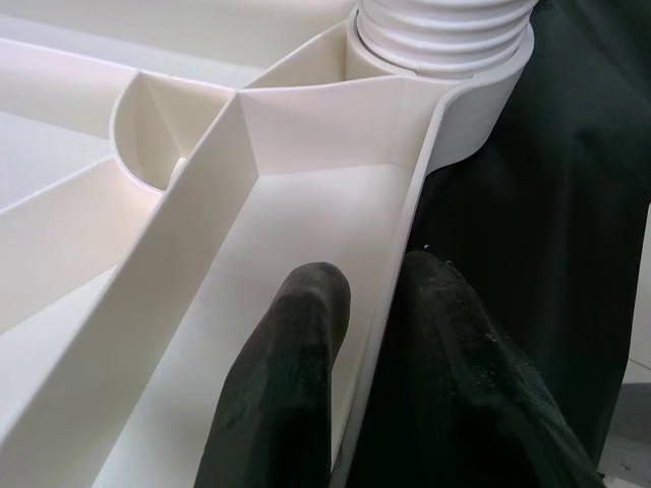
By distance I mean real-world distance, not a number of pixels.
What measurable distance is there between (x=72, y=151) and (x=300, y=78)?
96 millimetres

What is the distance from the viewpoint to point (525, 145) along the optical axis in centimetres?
16.0

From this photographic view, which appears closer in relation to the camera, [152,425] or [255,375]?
[255,375]

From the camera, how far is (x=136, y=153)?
0.429 ft

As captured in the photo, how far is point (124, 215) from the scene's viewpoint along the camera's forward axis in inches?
5.01

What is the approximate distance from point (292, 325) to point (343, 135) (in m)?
0.091

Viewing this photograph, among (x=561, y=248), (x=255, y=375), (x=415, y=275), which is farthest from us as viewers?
(x=561, y=248)

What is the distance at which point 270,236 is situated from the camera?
144mm

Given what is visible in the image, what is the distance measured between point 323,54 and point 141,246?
9.0 centimetres

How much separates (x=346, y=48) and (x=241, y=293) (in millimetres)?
89

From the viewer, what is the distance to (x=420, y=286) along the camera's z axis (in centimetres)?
7.8

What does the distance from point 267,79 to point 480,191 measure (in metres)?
0.083

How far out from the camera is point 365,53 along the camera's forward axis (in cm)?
12.9

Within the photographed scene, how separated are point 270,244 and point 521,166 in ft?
0.320

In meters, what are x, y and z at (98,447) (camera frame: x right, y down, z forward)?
(-0.056, 0.050, 0.100)

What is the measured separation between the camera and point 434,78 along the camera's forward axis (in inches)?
4.79

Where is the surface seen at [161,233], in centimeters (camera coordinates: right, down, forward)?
(-4.3, -0.3, 10.8)

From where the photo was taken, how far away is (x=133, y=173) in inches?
4.71

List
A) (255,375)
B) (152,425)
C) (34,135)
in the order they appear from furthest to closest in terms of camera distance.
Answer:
(34,135)
(152,425)
(255,375)

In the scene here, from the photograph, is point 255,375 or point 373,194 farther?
point 373,194

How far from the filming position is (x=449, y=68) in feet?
0.391

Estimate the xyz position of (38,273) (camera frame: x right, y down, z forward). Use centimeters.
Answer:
(-8.4, 0.9, 11.9)

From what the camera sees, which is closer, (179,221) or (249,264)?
(179,221)
